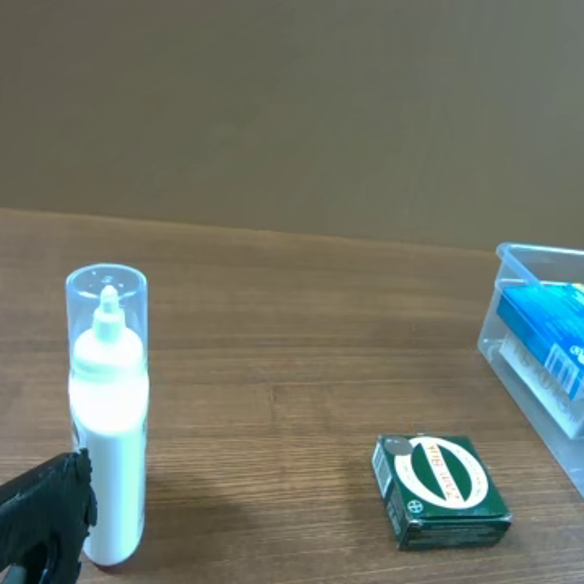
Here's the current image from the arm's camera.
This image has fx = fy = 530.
Direction to move the gripper sideways, away from the green box at (443,503): left.
The vertical direction in the image that takes the gripper away from the green box at (443,503) is up.
